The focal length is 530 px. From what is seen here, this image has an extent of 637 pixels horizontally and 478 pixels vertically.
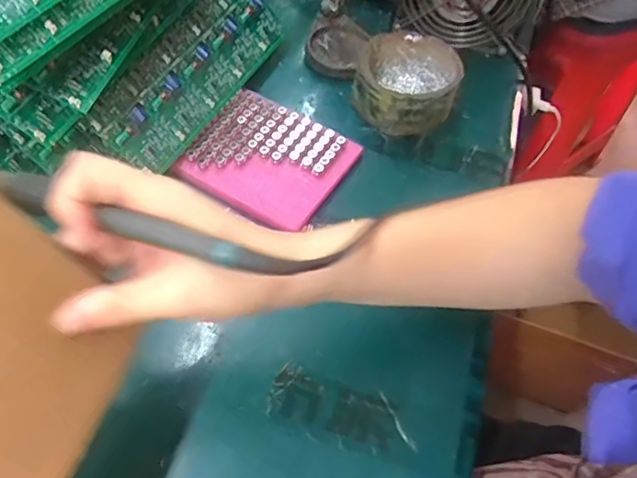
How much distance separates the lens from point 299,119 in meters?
0.461

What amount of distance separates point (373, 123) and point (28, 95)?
281 mm

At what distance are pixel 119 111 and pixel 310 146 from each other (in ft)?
0.511

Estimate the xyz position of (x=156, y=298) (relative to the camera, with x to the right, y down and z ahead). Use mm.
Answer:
(-76, 28, 238)

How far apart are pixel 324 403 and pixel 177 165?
0.736 feet

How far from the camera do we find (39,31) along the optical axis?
0.325 metres

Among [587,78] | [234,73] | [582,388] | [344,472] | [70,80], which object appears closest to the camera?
[344,472]

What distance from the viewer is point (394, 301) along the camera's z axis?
1.058 feet

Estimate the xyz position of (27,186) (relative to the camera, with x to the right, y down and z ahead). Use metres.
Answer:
(-0.143, -0.026, 0.245)

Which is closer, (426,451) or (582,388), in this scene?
(426,451)

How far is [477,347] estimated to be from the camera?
38.3 centimetres

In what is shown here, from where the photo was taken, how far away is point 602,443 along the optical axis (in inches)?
11.34

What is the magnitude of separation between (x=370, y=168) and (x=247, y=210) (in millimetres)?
113

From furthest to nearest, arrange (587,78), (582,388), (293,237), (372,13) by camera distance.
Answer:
(587,78) → (582,388) → (372,13) → (293,237)

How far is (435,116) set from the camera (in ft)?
1.556

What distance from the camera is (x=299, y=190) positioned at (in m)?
0.427

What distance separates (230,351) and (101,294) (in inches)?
5.48

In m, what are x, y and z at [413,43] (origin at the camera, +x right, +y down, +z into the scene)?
(0.083, -0.176, 0.499)

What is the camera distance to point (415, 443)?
34.0 centimetres

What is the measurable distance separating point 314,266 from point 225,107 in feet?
0.877

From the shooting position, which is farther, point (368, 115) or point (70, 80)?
point (368, 115)

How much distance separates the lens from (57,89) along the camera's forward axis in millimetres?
355

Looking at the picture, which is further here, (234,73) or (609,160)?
(609,160)
